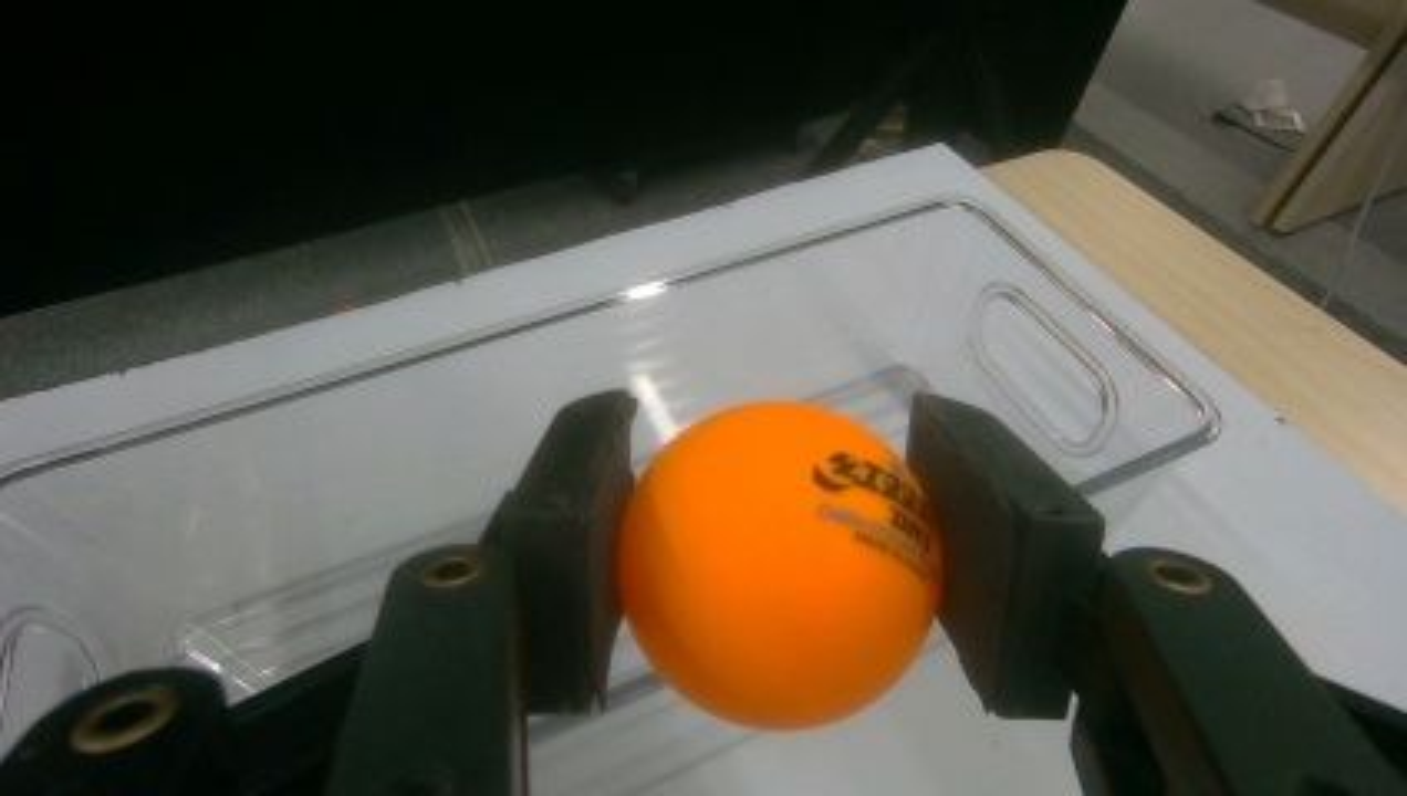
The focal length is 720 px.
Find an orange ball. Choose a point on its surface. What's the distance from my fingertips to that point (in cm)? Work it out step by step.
Where the fingertips would meet: pixel (759, 439), depth ≈ 11.2 cm
Orange ball: pixel (774, 558), depth ≈ 7.5 cm
Ahead = object depth - fingertip depth = 7.5 - 11.2 = -3.7 cm
Right of the fingertips ≈ -0.1 cm
Down from the fingertips ≈ 1.0 cm
Straight-line distance = √(ahead² + right² + down²) = √((-3.7)² + (-0.1)² + 1.0²) = 3.8 cm
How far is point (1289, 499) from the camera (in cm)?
23.4
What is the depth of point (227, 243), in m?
1.069
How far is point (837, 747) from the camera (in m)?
0.184
